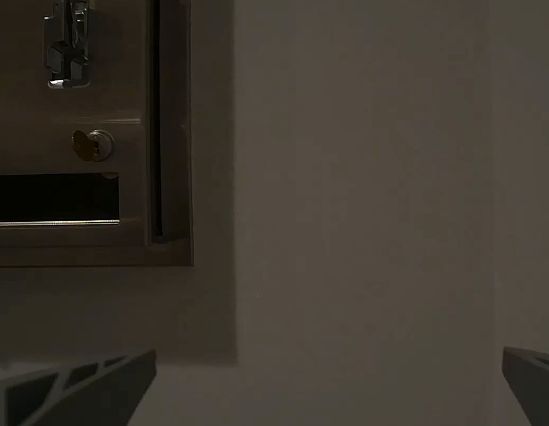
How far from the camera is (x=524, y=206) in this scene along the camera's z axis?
0.399m

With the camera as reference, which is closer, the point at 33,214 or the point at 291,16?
the point at 33,214

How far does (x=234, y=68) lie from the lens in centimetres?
41.9

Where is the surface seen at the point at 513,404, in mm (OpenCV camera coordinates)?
(203, 165, 410)

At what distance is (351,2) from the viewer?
41.4cm

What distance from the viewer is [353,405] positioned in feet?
1.372

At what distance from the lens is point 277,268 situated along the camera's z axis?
0.420 m

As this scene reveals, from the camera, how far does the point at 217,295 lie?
0.423 meters

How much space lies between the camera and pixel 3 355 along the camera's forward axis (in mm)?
433

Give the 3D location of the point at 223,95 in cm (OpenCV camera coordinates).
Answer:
(-4.3, -9.5, 42.0)

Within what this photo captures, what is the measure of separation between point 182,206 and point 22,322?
0.565 ft

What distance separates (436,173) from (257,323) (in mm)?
192

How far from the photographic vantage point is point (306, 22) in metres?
0.416

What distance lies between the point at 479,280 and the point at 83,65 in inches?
13.74

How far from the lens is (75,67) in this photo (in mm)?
367

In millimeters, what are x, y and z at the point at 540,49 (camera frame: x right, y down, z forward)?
(213, -134, 388)

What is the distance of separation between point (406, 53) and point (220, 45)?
15.3cm

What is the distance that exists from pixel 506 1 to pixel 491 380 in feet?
1.050

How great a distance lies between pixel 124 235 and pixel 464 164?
0.895 feet

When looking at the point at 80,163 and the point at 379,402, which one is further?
the point at 379,402
